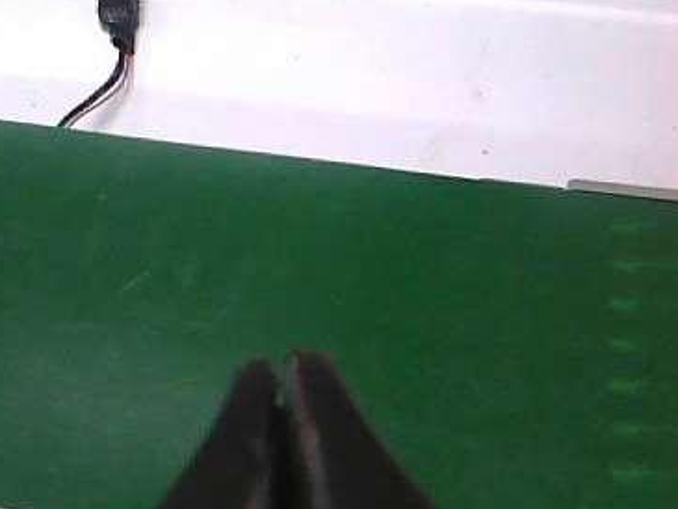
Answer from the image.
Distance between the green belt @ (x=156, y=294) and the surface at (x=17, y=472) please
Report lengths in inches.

Roughly 3 inches.

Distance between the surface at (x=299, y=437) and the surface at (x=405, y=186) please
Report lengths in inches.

Roughly 10 inches.

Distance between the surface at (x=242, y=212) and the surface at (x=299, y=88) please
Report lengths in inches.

Roughly 5 inches.

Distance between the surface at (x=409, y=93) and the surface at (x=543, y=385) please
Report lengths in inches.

Roughly 7 inches.

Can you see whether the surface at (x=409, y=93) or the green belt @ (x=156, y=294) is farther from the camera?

The surface at (x=409, y=93).

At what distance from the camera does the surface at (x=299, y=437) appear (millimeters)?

Roughly 92 millimeters.

